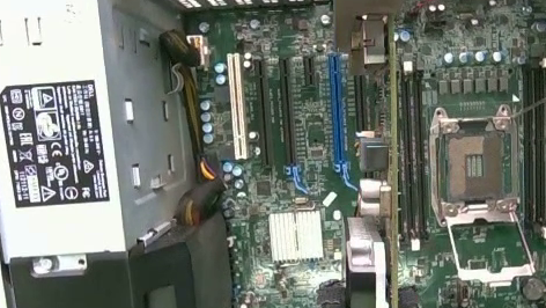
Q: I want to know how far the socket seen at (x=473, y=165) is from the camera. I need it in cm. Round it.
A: About 39 cm.
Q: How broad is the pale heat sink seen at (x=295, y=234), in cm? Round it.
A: 4 cm or so.
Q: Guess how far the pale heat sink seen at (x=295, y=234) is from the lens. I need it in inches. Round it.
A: 15 in, roughly.
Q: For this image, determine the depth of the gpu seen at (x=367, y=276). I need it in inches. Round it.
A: The depth is 5 in.
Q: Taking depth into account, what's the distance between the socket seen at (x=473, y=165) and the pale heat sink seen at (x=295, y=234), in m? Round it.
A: I get 0.16 m.
